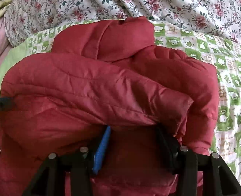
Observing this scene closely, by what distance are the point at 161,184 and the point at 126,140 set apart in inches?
2.10

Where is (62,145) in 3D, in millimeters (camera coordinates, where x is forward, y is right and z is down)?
(104, -65, 51)

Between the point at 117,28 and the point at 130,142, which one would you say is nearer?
the point at 130,142

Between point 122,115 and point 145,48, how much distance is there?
0.15 metres

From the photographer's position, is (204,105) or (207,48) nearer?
(204,105)

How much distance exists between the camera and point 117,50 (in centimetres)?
19.6

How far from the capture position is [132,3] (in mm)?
230

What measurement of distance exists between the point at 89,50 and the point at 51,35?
25.7cm

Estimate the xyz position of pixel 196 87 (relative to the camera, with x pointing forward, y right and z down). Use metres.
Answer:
(0.095, 0.077, -0.011)

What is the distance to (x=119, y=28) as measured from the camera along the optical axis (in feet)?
0.65

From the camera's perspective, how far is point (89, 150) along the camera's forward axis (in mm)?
75

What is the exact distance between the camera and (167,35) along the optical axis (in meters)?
0.23

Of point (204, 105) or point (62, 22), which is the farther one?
point (62, 22)

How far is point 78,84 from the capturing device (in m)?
0.12

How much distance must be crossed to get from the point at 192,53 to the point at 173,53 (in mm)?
68

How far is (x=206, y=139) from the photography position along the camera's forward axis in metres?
0.08

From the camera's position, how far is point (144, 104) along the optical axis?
0.334ft
